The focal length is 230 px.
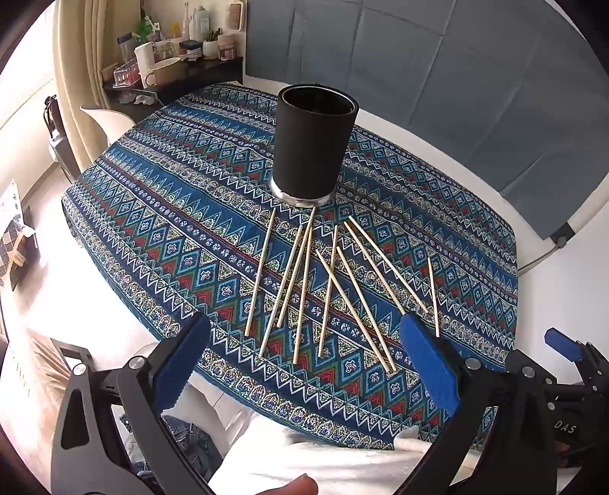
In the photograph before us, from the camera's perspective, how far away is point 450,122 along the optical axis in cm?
45.8

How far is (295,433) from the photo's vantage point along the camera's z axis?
0.225 m

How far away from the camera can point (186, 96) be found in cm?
52.6

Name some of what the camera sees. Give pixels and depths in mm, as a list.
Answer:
- patterned cloth (152, 213): 333 mm
- black cup (316, 141): 273 mm

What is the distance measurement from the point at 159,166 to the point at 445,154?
0.711m

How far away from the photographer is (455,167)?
533mm

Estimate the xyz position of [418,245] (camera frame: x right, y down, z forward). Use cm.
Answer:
(19.7, -0.5, 37.1)

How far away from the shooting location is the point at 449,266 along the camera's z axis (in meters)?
0.360

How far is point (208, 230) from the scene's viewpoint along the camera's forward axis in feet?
1.090

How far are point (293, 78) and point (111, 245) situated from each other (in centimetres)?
67.8

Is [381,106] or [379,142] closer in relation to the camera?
[379,142]

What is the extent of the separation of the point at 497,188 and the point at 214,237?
0.732 metres

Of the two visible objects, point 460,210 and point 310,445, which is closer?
point 310,445

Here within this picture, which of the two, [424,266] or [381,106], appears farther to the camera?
[381,106]

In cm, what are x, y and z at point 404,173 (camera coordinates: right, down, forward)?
(21.9, -16.4, 46.4)

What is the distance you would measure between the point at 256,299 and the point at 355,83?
607mm

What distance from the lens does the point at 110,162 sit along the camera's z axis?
382 millimetres

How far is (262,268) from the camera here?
31.1cm
